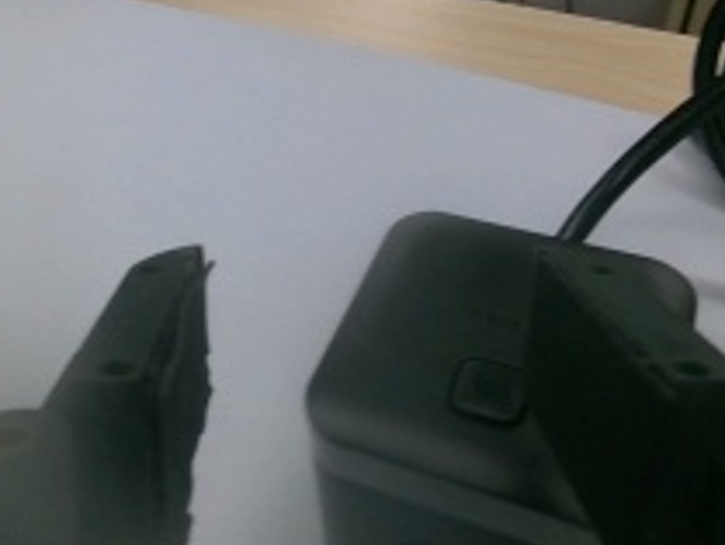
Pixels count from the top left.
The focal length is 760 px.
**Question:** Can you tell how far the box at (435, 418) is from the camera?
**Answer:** 12.4cm

